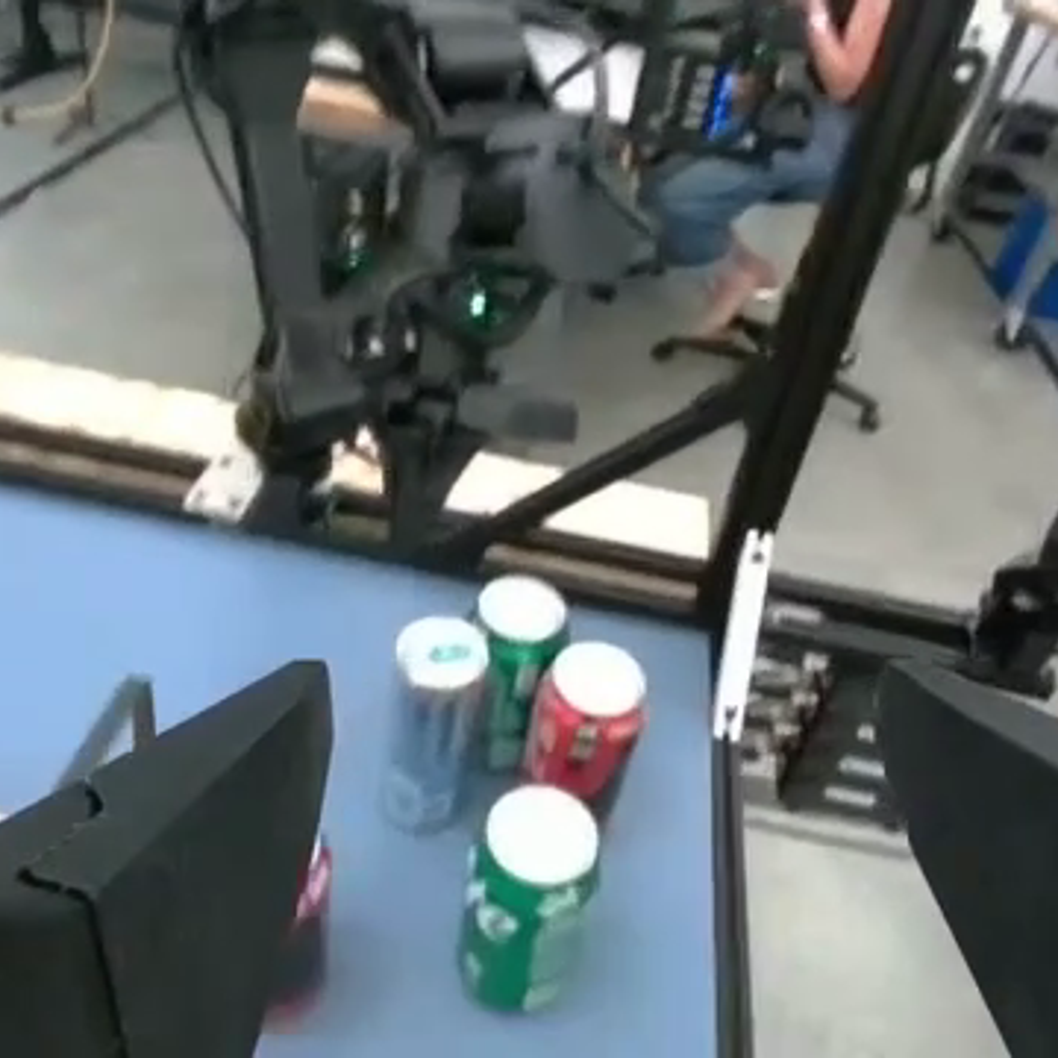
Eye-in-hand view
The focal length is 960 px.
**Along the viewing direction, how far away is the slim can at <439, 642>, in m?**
0.548

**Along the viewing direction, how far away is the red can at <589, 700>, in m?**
0.536

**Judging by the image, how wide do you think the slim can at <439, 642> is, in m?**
0.046

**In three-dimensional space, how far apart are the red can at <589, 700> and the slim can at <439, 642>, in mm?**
92

